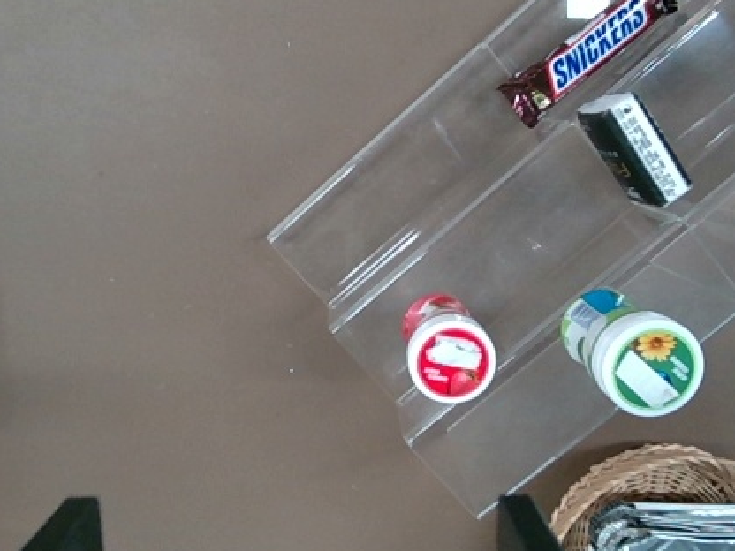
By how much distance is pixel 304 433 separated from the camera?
614 mm

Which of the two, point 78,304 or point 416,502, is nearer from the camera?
point 78,304

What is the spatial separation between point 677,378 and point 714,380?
11.43 inches

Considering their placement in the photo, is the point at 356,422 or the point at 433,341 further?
the point at 356,422

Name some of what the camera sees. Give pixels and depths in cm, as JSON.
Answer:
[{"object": "red-lidded bottle", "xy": [447, 355], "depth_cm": 42.3}, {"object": "green gum", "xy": [633, 359], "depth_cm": 35.9}]

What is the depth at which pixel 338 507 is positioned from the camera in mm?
628

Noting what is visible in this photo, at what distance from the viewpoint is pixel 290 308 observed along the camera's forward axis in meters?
0.592

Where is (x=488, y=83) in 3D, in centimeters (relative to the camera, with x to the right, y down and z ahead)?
(9.9, -15.7, 55.8)

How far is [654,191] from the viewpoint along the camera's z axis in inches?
17.20

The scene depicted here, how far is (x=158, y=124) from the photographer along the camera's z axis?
1.836 ft

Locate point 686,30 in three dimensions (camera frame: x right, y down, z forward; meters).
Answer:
(0.245, -0.189, 0.526)

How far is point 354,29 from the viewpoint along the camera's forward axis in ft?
1.800

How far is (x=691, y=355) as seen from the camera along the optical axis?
0.361 meters

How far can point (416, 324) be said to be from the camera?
46.1 cm

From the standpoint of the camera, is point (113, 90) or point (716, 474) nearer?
point (113, 90)

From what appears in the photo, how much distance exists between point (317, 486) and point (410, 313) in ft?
0.752

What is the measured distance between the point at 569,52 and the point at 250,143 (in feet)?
0.856

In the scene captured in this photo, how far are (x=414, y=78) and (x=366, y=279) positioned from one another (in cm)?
17.2
